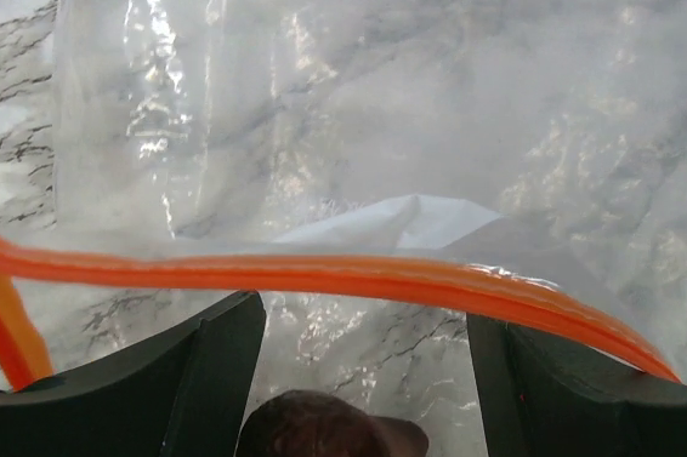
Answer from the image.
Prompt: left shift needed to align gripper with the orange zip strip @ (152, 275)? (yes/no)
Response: yes

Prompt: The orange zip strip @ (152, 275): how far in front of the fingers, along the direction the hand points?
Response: 0.5 inches

